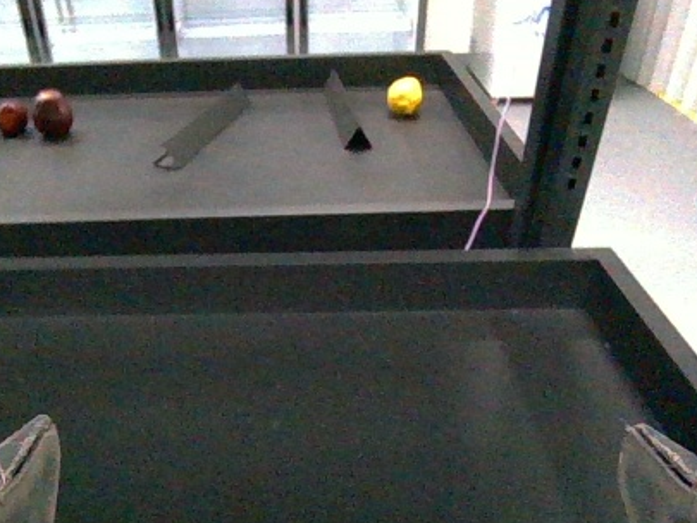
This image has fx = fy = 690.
The camera depth at the spot at [410, 69] is 61.5 inches.
Measured from the camera, the dark post near [592, 45] is 28.2 inches away.
The camera depth at the spot at [635, 358] is 28.4 inches.
The camera sees the spot at [694, 386] at a depth of 24.7 inches.
Between the spot at [26, 501] and the spot at [591, 64], the greater distance from the camera belongs to the spot at [591, 64].
In camera coordinates, the spot at [405, 448] has a depth of 25.1 inches.
Along the camera's viewing axis, the spot at [487, 430] is 26.0 inches out.
